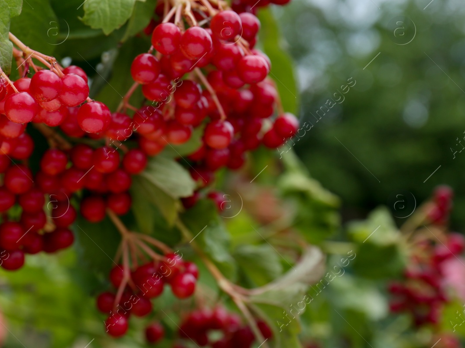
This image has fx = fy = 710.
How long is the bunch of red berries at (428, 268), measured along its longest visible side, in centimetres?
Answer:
~8 cm.
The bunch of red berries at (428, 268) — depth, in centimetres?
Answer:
~40 cm.
